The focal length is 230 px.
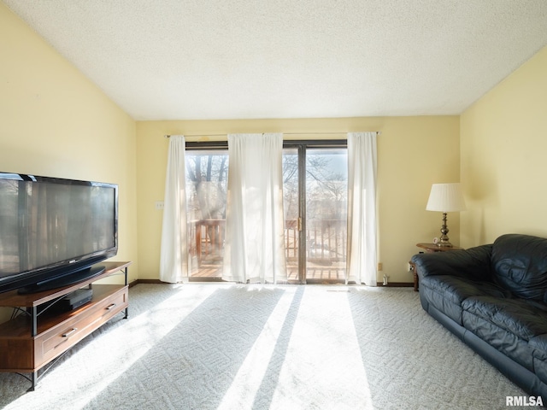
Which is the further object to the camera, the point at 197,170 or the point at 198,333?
the point at 197,170

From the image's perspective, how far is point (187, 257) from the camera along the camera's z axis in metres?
3.38

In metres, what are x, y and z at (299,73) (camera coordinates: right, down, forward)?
(0.27, -1.36, 2.33)

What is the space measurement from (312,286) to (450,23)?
310cm

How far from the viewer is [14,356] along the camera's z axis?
147cm

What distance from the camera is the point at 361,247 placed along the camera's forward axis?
3254 millimetres

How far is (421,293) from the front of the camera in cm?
246

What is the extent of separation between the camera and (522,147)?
2312 mm

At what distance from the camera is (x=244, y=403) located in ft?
4.50

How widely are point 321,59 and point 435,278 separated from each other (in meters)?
2.36

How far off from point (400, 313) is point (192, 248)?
2.90m

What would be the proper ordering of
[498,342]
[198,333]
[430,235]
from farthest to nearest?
[430,235] → [198,333] → [498,342]

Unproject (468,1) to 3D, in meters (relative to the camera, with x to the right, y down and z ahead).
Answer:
(1.35, -1.41, 1.56)

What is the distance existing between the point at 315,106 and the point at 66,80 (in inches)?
107

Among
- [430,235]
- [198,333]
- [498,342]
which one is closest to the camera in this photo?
[498,342]

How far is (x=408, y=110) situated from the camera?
3117mm

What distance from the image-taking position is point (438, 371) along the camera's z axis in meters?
1.62

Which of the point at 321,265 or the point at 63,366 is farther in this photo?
the point at 321,265

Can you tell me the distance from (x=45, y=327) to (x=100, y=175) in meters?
1.76

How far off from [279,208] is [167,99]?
80.2 inches

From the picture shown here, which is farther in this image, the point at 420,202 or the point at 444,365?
the point at 420,202

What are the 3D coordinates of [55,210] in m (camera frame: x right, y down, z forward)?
(-1.73, 0.04, 1.79)

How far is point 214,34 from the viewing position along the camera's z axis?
1.85 m
